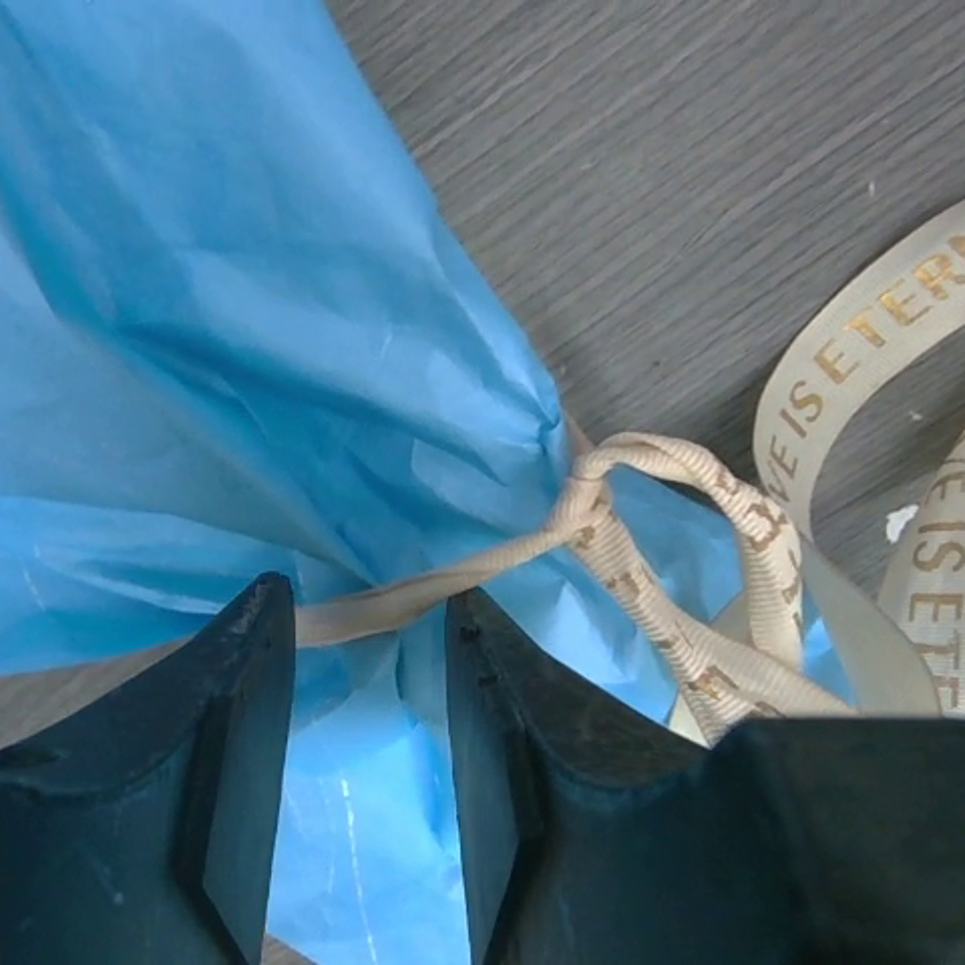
[INFO] axial distance tip to the blue paper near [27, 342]: 6.4 cm.
[INFO] the blue paper lateral position vs fingertips: 7.5 cm left.
